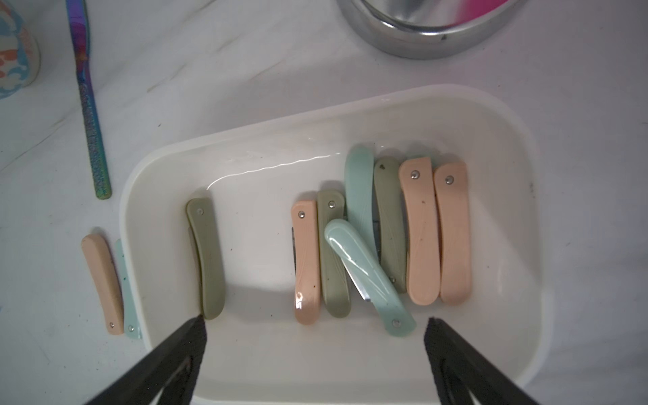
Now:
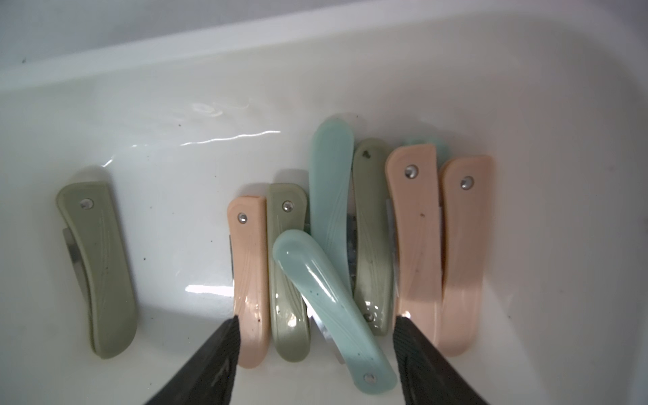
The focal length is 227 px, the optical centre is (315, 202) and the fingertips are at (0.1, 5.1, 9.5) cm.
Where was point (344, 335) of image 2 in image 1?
[375, 291]
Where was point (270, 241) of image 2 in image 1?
[321, 229]
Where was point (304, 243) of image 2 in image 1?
[345, 227]
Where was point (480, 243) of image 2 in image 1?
[463, 219]
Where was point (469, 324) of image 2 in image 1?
[465, 279]
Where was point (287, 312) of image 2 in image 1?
[334, 279]
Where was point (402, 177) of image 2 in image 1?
[409, 178]
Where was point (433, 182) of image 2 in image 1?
[429, 180]
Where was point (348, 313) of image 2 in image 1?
[377, 275]
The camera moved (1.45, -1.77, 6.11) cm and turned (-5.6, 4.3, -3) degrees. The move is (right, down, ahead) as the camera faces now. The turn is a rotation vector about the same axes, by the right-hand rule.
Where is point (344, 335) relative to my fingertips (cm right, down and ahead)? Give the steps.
Same point in image 1: (375, 291)
Lens distortion: small
Corrected for the turn = (375, 291) rotated by (5.6, -4.3, 3) degrees = (352, 268)
Shift in y = 268 − 335 = -67 px
Pixels from centre = 268 − 202 = 66 px
Depth = (focal length × move down − pixels from centre × move ahead) ÷ shift = (227 × (-1.77) − 66 × 6.11) ÷ (-67) = (-401.79 − 403.26) ÷ (-67) = -805.05 ÷ (-67) = 12.0 cm
Right of the camera ≈ 1.5 cm
Down from the camera ≈ 6.6 cm
Offset = (right, down, depth) − fingertips = (1.5, 6.6, 12.0) − (0.1, 5.1, 9.5) = (1.4, 1.5, 2.5) cm
Is that point where the fingertips would close? no
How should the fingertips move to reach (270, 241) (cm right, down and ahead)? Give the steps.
Same point in image 1: (321, 229)
Lens distortion: small
Corrected for the turn = (321, 229) rotated by (5.6, -4.3, 3) degrees = (303, 207)
Shift in y = 207 − 241 = -34 px
Pixels from centre = 207 − 202 = 5 px
Depth = (focal length × move down − pixels from centre × move ahead) ÷ shift = (227 × (-1.77) − 5 × 6.11) ÷ (-34) = (-401.79 − 30.55) ÷ (-34) = -432.34 ÷ (-34) = 12.7 cm
Right of the camera ≈ -2.5 cm
Down from the camera ≈ 2.0 cm
Offset = (right, down, depth) − fingertips = (-2.5, 2.0, 12.7) − (0.1, 5.1, 9.5) = (-2.6, -3.1, 3.2) cm
Is that point where the fingertips would close? no
